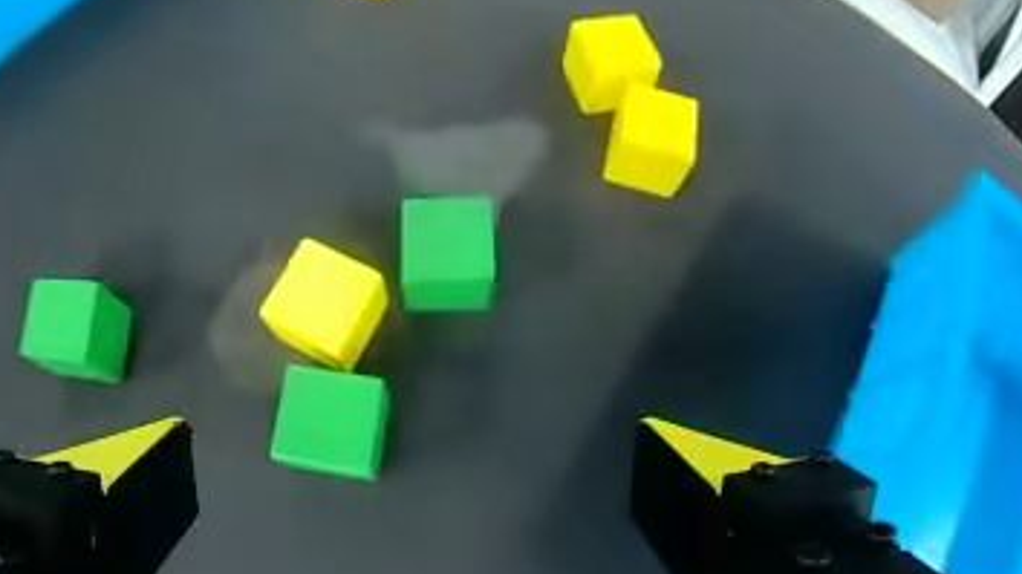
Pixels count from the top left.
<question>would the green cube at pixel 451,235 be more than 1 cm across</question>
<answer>Yes.</answer>
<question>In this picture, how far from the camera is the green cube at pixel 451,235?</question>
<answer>Approximately 194 mm.</answer>
